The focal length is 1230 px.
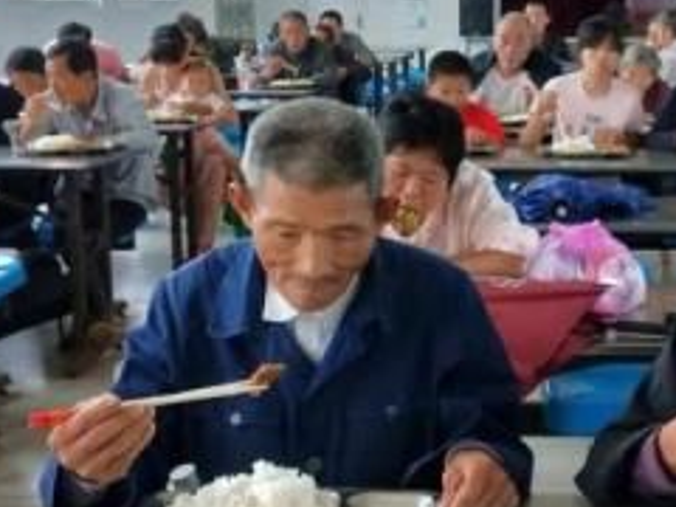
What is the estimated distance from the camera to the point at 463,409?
156 cm

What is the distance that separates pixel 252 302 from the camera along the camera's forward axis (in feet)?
5.10

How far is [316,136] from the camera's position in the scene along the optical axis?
1.47 m

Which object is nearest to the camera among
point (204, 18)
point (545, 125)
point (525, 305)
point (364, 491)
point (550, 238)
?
point (364, 491)

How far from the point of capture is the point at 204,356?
159 centimetres

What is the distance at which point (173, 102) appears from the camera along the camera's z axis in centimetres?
650

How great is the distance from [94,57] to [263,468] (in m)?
4.25

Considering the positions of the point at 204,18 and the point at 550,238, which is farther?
the point at 204,18

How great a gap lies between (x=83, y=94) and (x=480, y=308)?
12.9ft

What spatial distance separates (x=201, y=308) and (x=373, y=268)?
0.73 ft

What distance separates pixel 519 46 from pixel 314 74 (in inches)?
114

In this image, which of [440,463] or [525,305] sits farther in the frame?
[525,305]

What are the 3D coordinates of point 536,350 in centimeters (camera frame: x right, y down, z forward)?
(37, 18, 229)

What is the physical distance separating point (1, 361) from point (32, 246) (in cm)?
52

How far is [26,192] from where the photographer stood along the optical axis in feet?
17.1

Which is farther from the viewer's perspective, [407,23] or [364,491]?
[407,23]

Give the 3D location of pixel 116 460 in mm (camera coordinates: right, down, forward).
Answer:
(-232, 219, 1363)

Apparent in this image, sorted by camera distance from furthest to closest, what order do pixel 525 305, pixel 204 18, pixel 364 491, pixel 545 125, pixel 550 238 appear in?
1. pixel 204 18
2. pixel 545 125
3. pixel 550 238
4. pixel 525 305
5. pixel 364 491

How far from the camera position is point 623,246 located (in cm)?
300

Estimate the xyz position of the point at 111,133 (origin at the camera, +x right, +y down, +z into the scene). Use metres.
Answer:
(-0.94, -0.50, 5.29)

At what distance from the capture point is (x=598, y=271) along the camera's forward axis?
2623 mm

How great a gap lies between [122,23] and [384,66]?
2.75m

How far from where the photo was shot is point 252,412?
1.58 m
